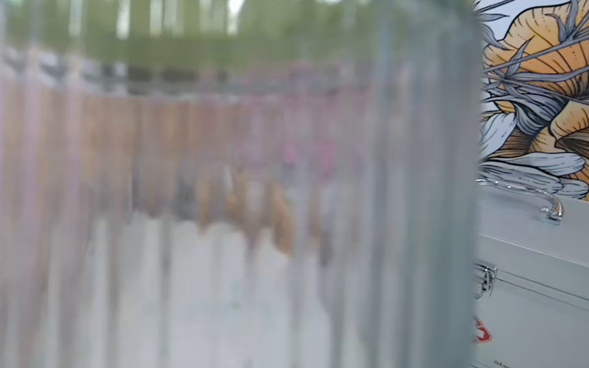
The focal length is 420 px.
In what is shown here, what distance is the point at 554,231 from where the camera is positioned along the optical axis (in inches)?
21.76

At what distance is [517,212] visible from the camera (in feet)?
1.928

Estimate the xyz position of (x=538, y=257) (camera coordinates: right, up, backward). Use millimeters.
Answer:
(233, -68, -517)

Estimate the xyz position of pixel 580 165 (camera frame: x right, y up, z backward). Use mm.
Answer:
(346, 25, -661)

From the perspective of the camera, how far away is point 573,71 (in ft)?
2.058

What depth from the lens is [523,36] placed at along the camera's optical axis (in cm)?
62.8

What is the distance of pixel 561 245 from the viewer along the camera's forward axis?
527 mm

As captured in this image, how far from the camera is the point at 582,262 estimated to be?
50.4cm

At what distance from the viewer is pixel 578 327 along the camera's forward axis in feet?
1.712

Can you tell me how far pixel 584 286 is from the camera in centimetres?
50.6

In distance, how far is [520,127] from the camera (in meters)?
0.666
